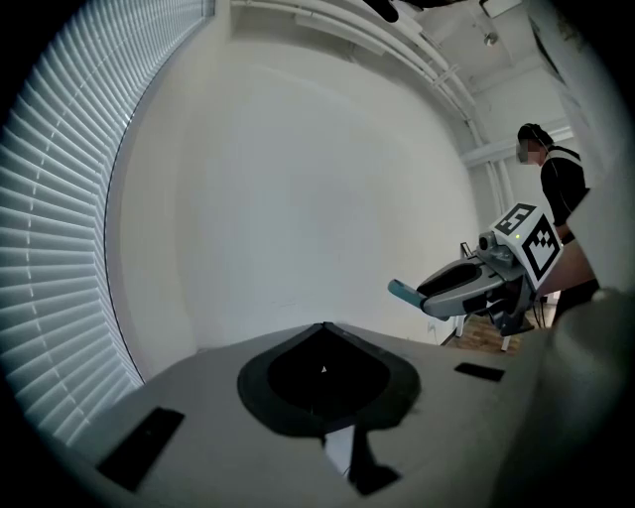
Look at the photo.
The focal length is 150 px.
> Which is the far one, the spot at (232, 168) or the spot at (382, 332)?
The spot at (382, 332) lies farther out.
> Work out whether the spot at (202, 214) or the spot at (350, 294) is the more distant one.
The spot at (350, 294) sits farther back.
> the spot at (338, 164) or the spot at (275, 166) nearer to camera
It's the spot at (275, 166).
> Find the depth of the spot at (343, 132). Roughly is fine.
That's 65 cm.
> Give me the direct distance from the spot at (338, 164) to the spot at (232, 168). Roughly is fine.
Approximately 45 cm.
